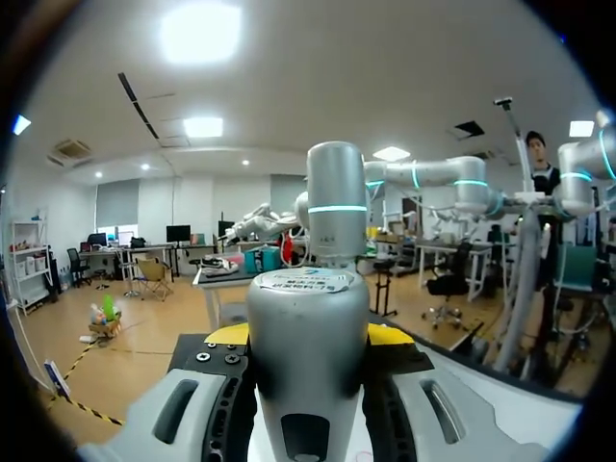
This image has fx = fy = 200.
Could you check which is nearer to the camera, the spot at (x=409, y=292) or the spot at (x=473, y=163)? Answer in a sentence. Out of the spot at (x=409, y=292) and the spot at (x=473, y=163), closest to the camera is the spot at (x=473, y=163).
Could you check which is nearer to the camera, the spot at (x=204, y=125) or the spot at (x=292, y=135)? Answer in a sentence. Out of the spot at (x=204, y=125) and the spot at (x=292, y=135), closest to the camera is the spot at (x=204, y=125).
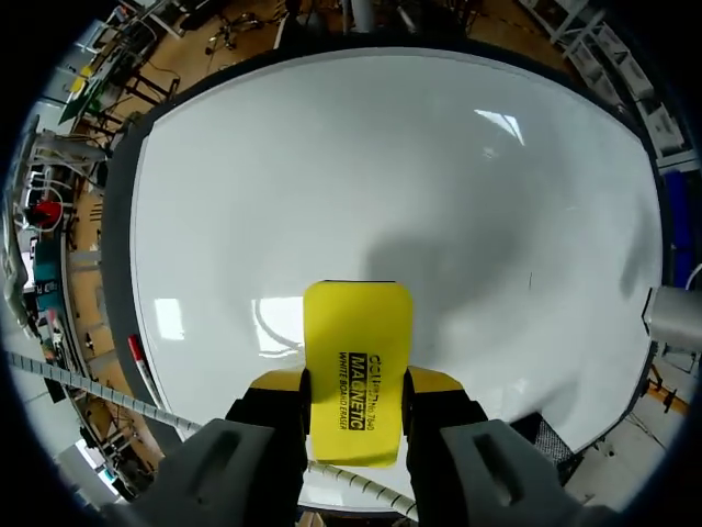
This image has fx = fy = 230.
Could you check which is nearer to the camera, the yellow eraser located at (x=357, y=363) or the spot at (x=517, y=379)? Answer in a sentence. Out of the yellow eraser located at (x=357, y=363) and the spot at (x=517, y=379), closest to the camera is the yellow eraser located at (x=357, y=363).
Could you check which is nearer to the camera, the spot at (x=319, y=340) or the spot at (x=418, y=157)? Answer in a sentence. Out of the spot at (x=319, y=340) and the spot at (x=418, y=157), closest to the camera is the spot at (x=319, y=340).
